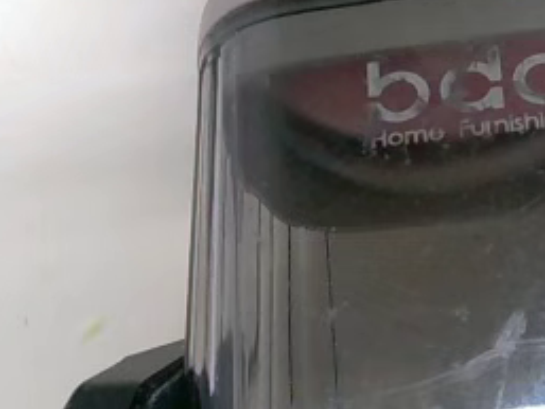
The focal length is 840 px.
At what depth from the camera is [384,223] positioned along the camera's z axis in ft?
0.28

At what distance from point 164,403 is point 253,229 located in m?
0.02

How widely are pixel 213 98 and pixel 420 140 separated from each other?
0.96 inches

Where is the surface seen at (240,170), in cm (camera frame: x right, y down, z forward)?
(-0.3, -0.3, 9.2)

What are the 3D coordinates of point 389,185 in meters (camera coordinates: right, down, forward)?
(0.012, -0.002, 0.087)

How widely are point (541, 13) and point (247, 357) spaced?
1.85 inches

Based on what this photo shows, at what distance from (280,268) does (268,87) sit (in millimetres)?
21

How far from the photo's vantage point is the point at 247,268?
8.7cm

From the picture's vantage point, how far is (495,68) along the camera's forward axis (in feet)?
0.29

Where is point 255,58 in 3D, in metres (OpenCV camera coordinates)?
(-0.001, -0.016, 0.096)

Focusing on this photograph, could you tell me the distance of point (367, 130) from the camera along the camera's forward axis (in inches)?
3.51

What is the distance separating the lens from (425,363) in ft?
0.26

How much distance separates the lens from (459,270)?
84 mm

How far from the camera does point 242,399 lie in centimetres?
8.1

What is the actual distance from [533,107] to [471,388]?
0.098 ft

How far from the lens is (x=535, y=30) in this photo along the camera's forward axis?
87mm

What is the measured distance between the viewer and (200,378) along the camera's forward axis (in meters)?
0.09
